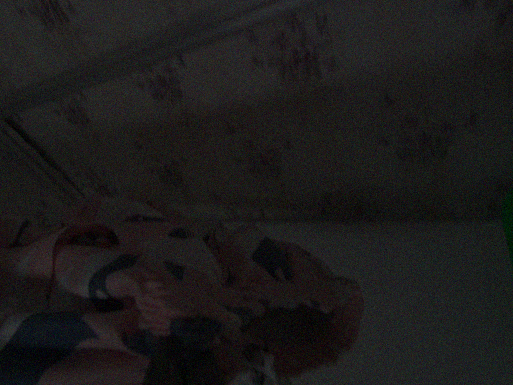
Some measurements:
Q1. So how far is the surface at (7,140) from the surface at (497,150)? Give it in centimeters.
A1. About 86.2 cm

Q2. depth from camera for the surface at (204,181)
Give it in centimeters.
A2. About 72.1 cm

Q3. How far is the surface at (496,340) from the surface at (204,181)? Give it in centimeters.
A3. About 45.8 cm

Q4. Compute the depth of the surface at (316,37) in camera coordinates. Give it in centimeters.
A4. About 46.9 cm

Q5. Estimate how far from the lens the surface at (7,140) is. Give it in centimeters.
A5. About 70.6 cm

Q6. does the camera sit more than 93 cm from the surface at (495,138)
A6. No

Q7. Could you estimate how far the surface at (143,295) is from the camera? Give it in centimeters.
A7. About 9.4 cm

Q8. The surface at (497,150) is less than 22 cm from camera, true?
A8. No

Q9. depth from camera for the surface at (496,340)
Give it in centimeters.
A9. About 50.8 cm

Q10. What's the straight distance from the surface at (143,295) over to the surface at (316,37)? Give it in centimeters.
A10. About 44.0 cm

